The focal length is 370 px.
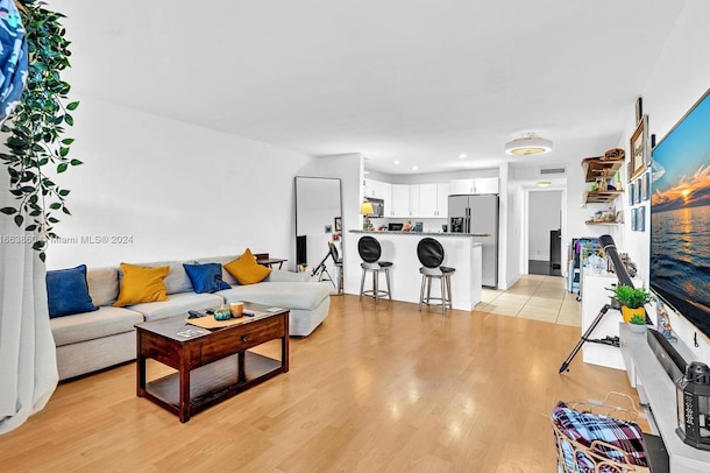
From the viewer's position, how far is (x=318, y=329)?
4405 millimetres

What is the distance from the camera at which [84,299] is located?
332 cm

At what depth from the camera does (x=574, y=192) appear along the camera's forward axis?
22.6 ft

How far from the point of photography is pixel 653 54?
2.64 metres

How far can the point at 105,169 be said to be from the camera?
3.93 metres

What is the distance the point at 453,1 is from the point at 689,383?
2.06 m

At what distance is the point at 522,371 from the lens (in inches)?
126

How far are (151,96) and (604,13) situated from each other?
382 centimetres

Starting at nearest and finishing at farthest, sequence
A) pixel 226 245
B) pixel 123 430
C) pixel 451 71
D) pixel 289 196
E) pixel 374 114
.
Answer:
pixel 123 430
pixel 451 71
pixel 374 114
pixel 226 245
pixel 289 196

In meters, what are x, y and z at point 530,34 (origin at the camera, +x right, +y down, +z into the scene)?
(1.14, -1.31, 2.40)

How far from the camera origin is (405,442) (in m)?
2.15

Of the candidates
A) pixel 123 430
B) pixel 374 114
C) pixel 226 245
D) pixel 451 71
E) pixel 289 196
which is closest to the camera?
pixel 123 430

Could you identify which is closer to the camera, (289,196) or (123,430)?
(123,430)

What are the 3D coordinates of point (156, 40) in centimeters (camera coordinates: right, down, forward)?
(-136, -135, 255)

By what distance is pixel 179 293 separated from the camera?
4309 millimetres

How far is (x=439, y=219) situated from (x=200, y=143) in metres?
5.60

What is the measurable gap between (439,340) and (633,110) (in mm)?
3175

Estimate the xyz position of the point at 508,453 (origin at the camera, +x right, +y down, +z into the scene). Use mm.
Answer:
(857, 1215, 2042)

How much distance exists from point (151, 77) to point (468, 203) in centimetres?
589

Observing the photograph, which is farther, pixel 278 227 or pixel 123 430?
pixel 278 227

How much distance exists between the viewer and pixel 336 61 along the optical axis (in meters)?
2.84

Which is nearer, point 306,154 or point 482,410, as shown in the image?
point 482,410

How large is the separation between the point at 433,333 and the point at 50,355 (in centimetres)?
352
